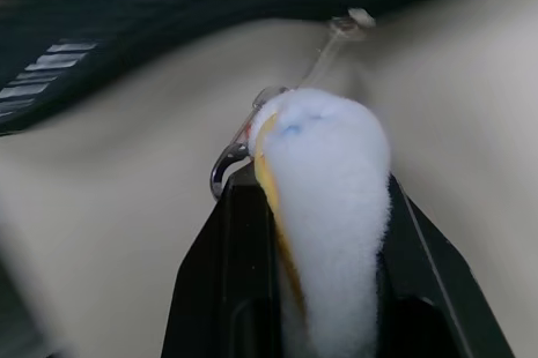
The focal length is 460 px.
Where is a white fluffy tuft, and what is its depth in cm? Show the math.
Position in the image: (324, 189)
Opposite edges: (283, 256), (386, 223)
Span in pixels = √((386 − 283)² + (256 − 223)²) = 108 px
Real span ≈ 1.5 cm
Depth = focal length × real span ÷ span in pixels = 460 × 1.5 ÷ 108 = 6.4 cm
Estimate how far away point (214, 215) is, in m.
0.07
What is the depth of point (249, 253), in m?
0.06
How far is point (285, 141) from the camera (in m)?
0.07
